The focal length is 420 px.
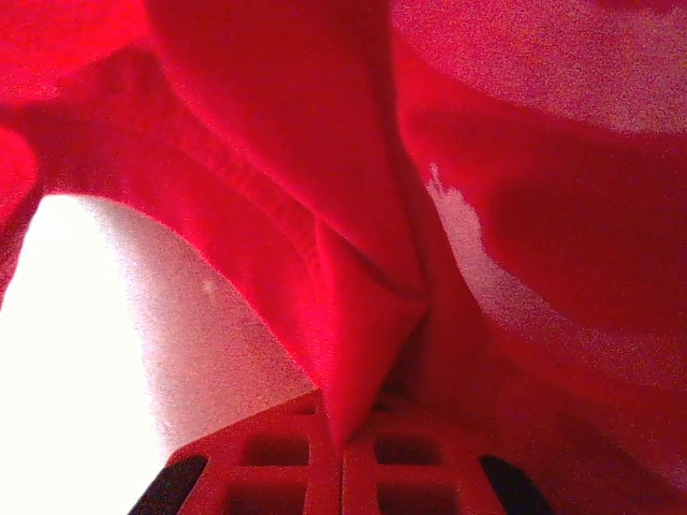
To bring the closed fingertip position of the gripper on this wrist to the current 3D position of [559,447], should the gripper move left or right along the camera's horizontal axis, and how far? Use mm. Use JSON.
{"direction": "right", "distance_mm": 37}

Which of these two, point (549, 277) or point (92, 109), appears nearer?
point (549, 277)

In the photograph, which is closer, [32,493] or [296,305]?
[296,305]

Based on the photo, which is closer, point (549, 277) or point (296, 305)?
point (549, 277)

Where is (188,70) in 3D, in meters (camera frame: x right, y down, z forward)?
(-0.032, -0.039, 0.089)

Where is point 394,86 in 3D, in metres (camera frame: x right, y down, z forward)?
(0.010, -0.030, 0.075)

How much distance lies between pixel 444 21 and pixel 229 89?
4.4 cm

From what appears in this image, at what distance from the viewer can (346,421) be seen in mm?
74

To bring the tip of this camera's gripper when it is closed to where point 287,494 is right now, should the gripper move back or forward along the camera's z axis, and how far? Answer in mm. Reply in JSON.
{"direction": "back", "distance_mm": 34}

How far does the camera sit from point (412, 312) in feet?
0.256

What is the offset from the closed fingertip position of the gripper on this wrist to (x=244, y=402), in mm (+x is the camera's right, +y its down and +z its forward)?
(-24, 2, 8)

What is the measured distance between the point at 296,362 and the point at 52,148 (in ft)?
0.291

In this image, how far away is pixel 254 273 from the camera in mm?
96

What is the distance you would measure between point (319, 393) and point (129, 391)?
2.52 inches

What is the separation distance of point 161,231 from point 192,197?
0.48 inches

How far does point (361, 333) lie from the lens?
3.01 inches

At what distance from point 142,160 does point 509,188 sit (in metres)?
0.086

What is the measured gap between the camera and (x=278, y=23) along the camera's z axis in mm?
81

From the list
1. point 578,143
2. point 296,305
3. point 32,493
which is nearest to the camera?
point 578,143

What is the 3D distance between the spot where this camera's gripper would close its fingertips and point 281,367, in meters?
0.017

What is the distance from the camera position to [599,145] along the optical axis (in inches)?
2.40

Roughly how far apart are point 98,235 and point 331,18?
0.268ft

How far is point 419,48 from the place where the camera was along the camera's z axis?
7.2 cm

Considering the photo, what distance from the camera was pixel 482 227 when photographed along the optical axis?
0.229 feet

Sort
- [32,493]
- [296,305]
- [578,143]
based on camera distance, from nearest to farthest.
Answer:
[578,143] < [296,305] < [32,493]

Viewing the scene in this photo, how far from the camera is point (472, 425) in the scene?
7.8 centimetres

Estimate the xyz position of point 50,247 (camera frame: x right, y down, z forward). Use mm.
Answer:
(-84, -2, 121)
